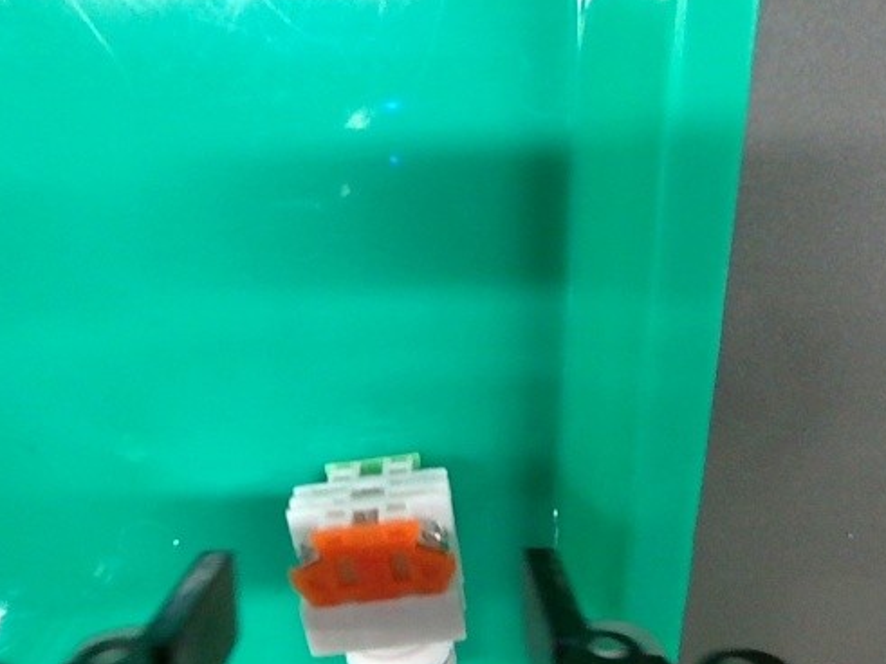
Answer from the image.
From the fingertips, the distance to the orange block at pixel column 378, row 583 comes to 1.4 cm.
